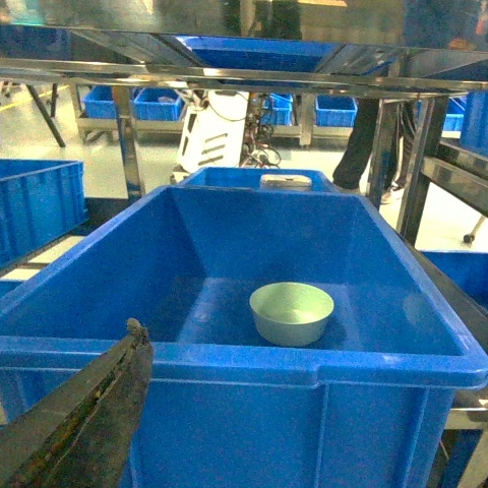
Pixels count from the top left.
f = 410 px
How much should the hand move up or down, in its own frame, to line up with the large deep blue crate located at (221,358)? Down 112 millimeters.
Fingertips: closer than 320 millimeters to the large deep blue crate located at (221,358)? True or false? True.
